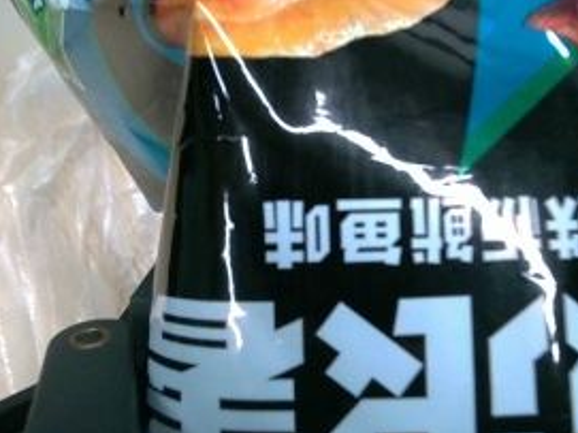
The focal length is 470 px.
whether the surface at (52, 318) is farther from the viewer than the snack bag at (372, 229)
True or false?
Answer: true
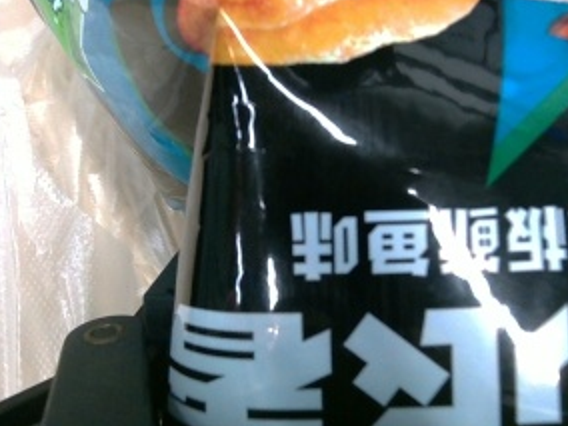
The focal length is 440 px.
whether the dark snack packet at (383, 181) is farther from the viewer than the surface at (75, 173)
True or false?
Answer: false
